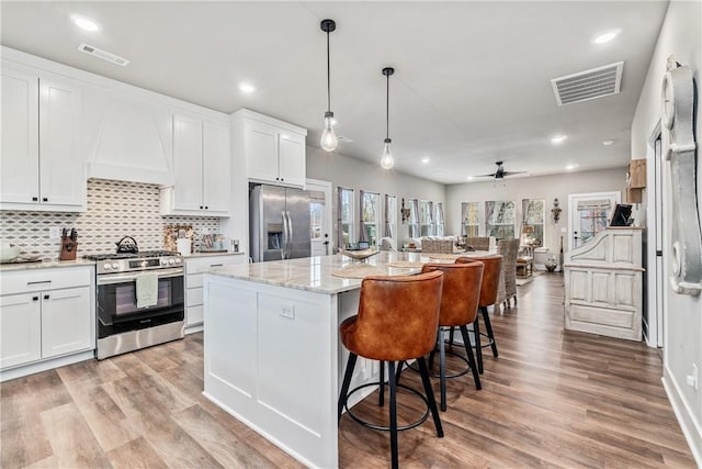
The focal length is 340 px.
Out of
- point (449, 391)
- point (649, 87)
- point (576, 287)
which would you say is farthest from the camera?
point (576, 287)

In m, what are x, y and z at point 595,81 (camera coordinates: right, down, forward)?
(2.50, -1.56, 3.45)

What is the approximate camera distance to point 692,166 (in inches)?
71.0

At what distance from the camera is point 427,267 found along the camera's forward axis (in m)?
2.35

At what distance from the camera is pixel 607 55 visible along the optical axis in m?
2.97

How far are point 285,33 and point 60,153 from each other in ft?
7.95

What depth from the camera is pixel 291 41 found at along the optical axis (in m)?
2.74

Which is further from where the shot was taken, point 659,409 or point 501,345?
point 501,345

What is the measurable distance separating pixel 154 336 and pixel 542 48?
455 centimetres

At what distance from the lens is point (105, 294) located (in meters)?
3.17

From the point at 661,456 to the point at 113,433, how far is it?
121 inches

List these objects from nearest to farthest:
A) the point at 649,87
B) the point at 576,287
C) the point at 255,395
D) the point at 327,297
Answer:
1. the point at 327,297
2. the point at 255,395
3. the point at 649,87
4. the point at 576,287

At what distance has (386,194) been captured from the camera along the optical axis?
830 centimetres

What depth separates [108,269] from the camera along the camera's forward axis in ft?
10.5

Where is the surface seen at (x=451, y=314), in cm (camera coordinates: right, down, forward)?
(68, 54, 228)

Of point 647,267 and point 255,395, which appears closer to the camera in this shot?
point 255,395

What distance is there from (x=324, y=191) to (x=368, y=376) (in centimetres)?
440

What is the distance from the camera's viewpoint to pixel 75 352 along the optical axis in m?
3.07

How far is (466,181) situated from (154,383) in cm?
996

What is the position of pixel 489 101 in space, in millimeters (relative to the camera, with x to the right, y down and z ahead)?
(1668, -1596, 4043)

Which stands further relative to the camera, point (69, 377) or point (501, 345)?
point (501, 345)

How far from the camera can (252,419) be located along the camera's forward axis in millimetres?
2072

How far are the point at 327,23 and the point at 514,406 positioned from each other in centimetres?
302
